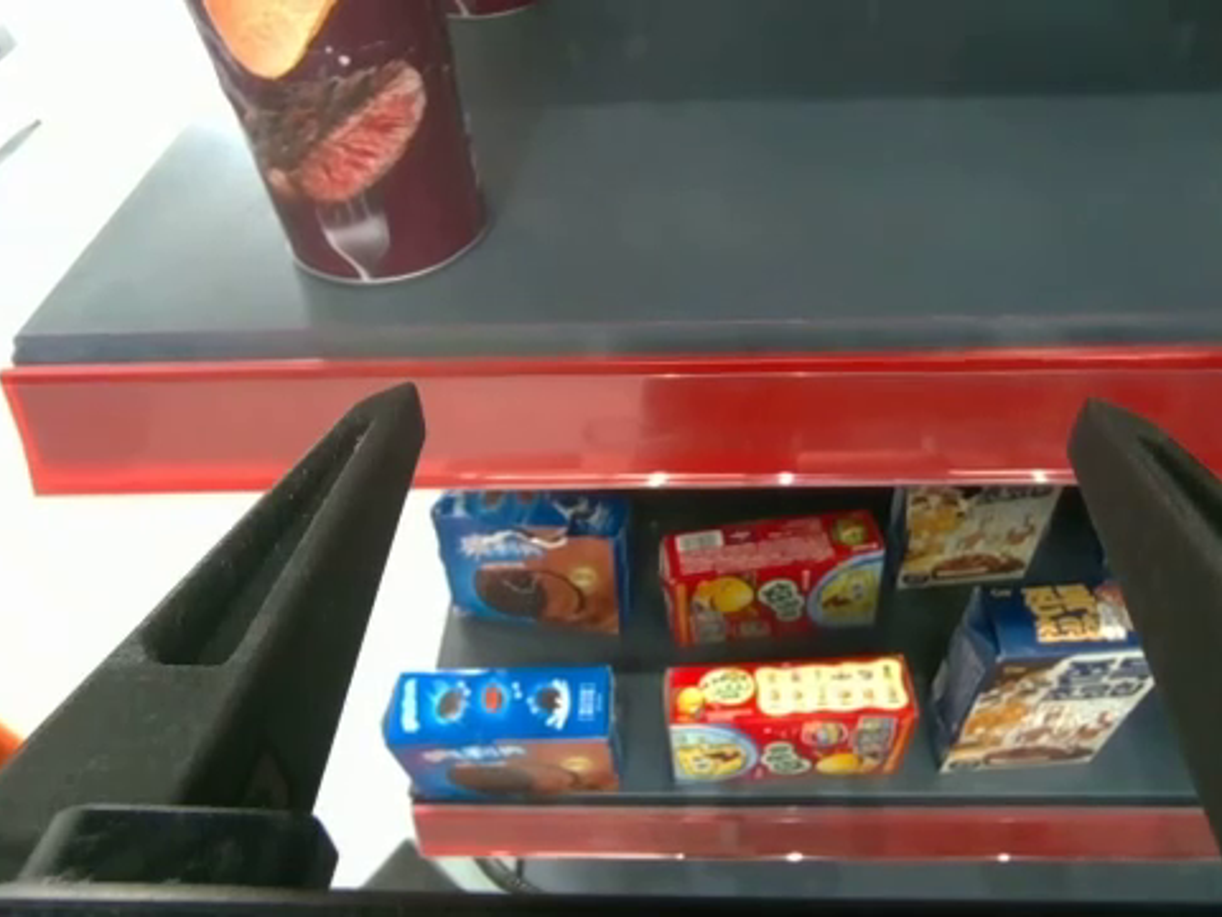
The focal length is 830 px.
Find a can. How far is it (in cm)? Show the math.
Pixel: (332, 64)
Edge pixels: (252, 148), (459, 106)
Apparent size = sqrt((459 - 252)^2 + (148 - 106)^2) = 211 px
Actual size: about 5.7 cm
Depth = focal length * actual size / apparent size = 830 * 5.7 / 211 = 22.4 cm
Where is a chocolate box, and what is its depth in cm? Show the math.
Pixel: (767, 717)
Edge pixels: (669, 727), (916, 713)
Apparent size = sqrt((916 - 669)^2 + (727 - 713)^2) = 247 px
Actual size: about 14.1 cm
Depth = focal length * actual size / apparent size = 830 * 14.1 / 247 = 47.4 cm
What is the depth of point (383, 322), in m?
0.236
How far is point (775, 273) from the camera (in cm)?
24.7
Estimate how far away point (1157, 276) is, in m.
0.247
